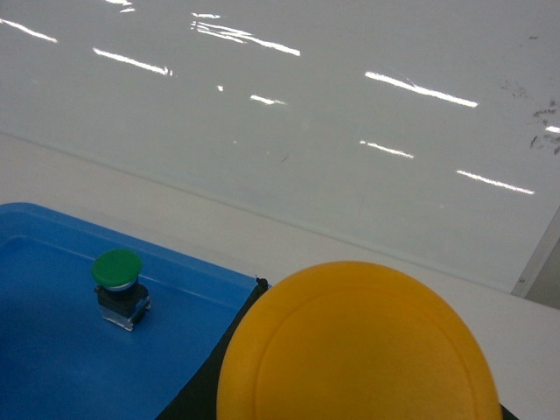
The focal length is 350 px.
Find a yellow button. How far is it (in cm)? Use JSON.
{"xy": [359, 346], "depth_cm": 6.5}
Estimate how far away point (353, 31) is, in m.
0.409
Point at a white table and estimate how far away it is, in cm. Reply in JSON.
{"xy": [289, 238], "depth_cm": 46.3}
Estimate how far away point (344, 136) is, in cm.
45.2
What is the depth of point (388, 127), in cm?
44.1
